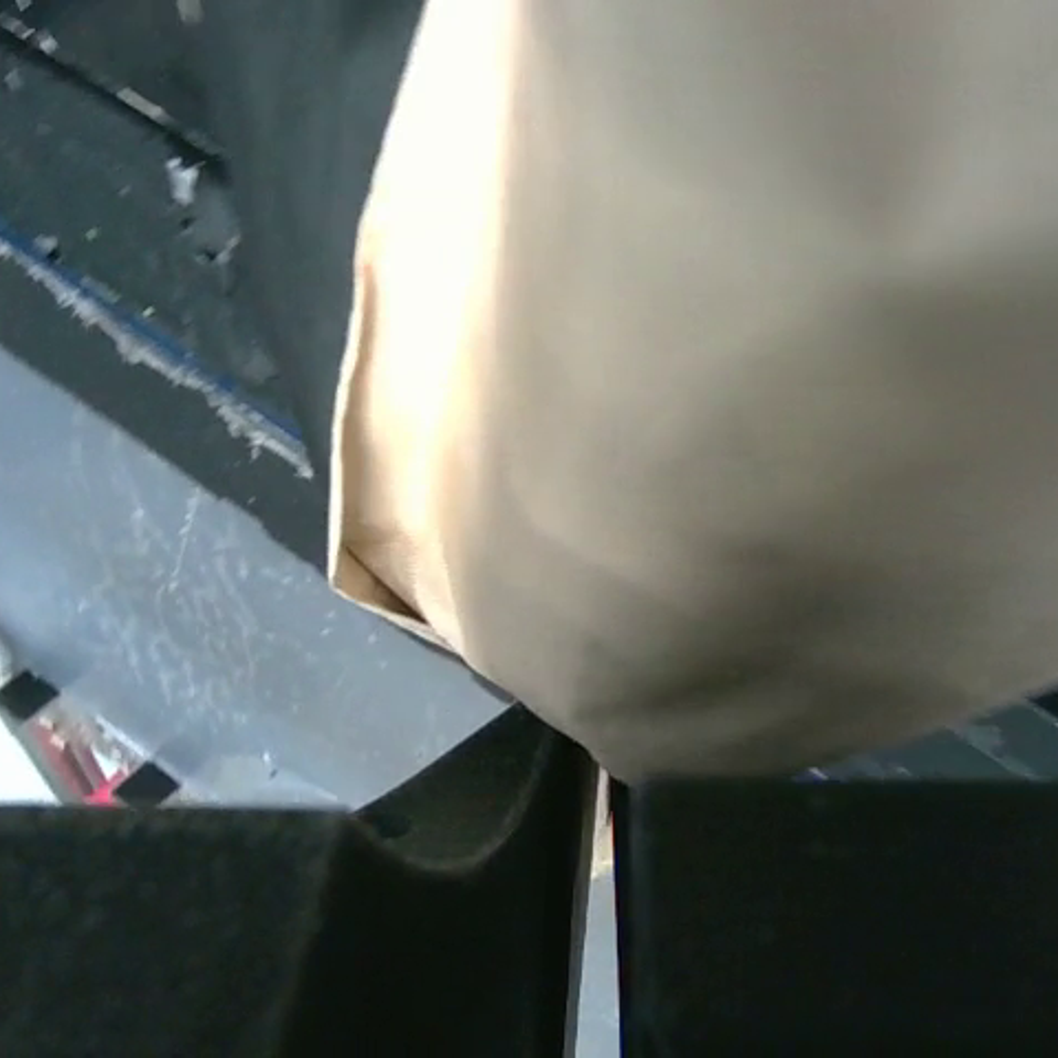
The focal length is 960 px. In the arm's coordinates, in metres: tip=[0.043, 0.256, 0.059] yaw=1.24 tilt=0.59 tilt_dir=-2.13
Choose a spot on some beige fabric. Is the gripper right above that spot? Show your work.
Beige fabric: pixel (944, 331)
Going straight down, the gripper lands at: (746, 490)
Error right in the picture ≈ 0.035 m
Error up in the picture ≈ 0.058 m
Picture right, in the arm's axes = (cos(yaw), sin(yaw)) = (cos(1.24), sin(1.24)) = (0.325, 0.946)
Picture up, in the arm's axes = (-sin(yaw), cos(yaw)) = (-0.946, 0.325)
Move = error right × picture right + error up × picture up = 0.035 × (0.325, 0.946) + 0.058 × (-0.946, 0.325) = (-0.043, 0.052) m
Goal = tip + move = (0.043, 0.256) + (-0.043, 0.052) = (0.000, 0.308) m
Distance to move = √((-0.043)² + 0.052²) = 0.067 m
Lined up (within 0.02 m)? 0.067 ≥ 0.02, so no
